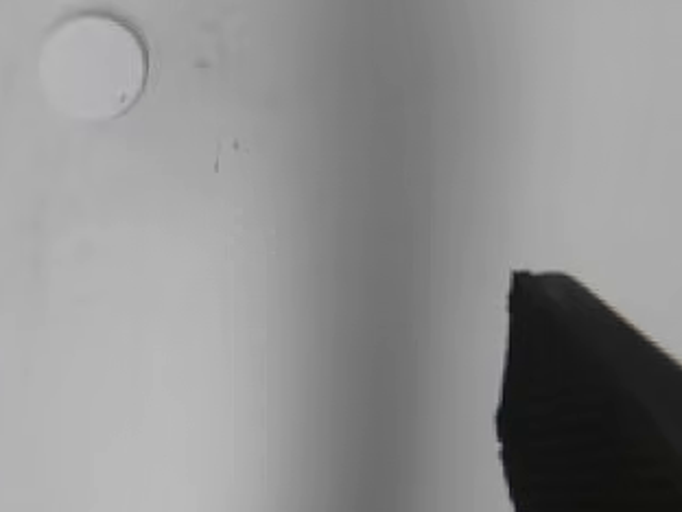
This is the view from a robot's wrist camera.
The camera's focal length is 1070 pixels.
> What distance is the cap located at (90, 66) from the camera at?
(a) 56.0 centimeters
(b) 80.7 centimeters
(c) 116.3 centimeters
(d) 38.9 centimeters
(d)
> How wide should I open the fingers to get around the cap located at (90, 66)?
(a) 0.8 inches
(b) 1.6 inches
(b)
